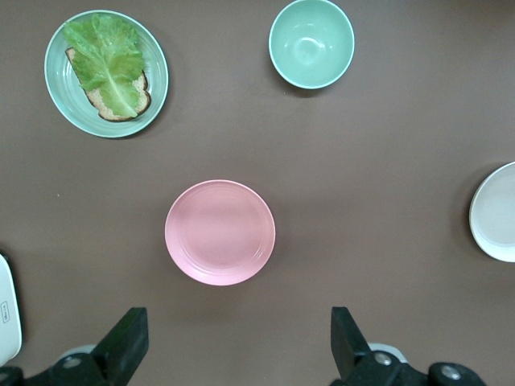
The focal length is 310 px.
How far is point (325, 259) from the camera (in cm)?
60.4
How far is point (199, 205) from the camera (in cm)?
57.4
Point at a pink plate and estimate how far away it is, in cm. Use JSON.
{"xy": [219, 227], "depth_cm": 58.3}
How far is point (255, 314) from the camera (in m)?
0.620
